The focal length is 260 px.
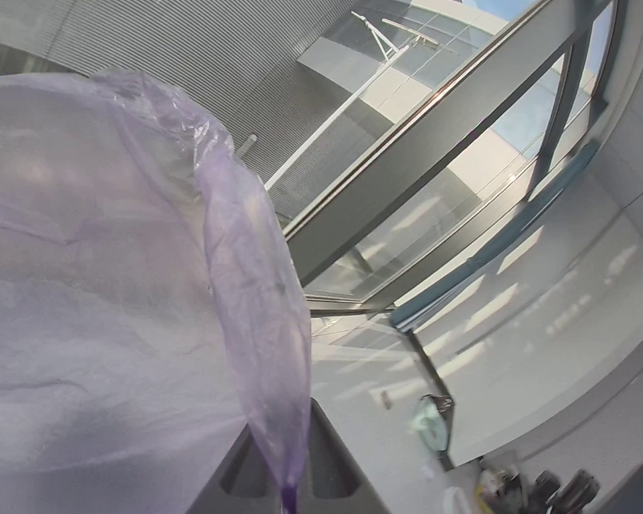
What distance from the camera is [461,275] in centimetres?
232.4

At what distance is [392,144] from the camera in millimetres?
713

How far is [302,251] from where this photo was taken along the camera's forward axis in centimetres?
80.0

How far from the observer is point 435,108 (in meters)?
0.666

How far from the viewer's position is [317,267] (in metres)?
0.779

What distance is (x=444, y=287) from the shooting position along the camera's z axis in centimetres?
239.0

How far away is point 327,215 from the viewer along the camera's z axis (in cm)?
77.5

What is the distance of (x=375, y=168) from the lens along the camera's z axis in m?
0.725

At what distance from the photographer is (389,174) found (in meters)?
0.703
